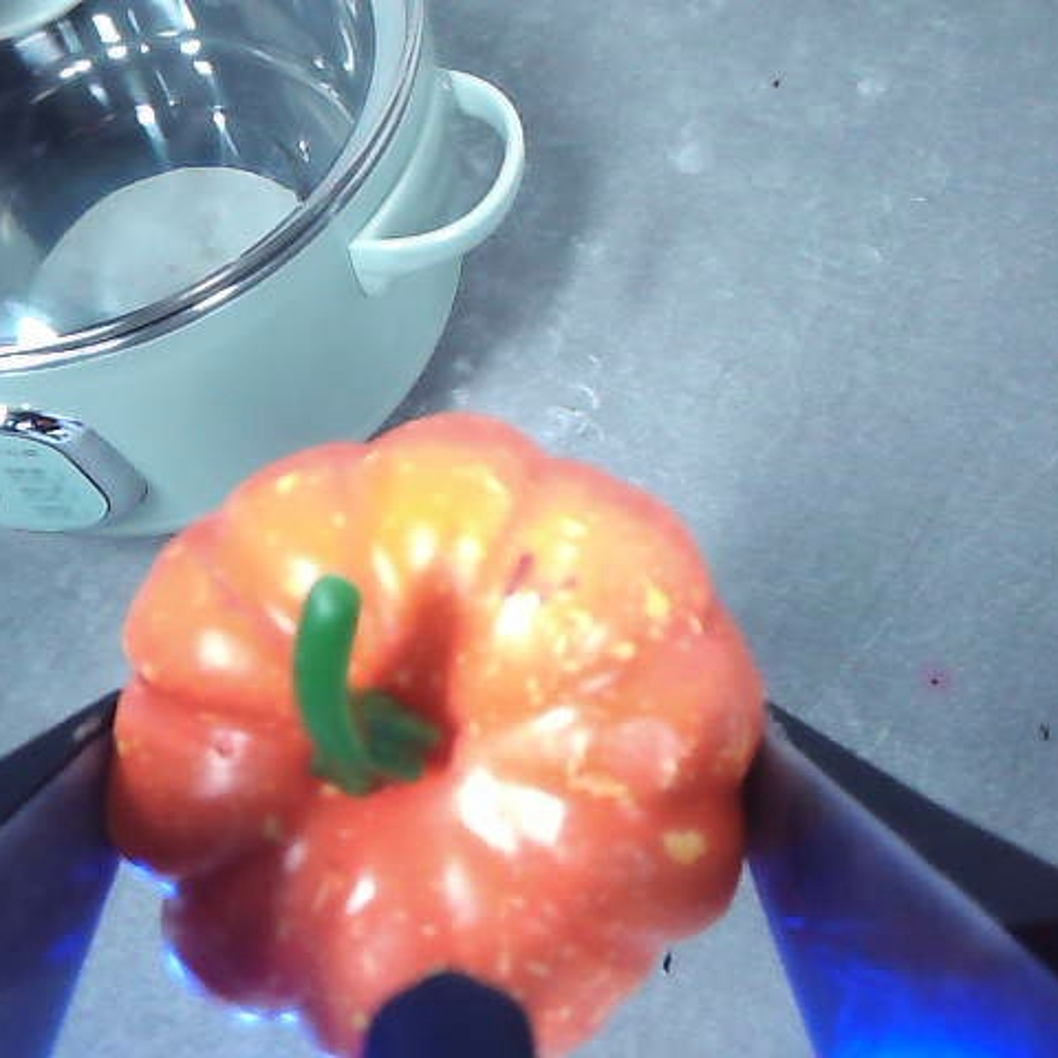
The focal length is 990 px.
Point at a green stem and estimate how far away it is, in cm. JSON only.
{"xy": [369, 739], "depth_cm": 9.6}
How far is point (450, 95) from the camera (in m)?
0.319
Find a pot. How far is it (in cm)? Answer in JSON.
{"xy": [120, 254], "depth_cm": 44.3}
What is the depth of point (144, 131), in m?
0.446
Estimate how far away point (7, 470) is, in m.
0.308
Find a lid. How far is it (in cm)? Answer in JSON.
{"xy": [12, 203], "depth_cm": 43.2}
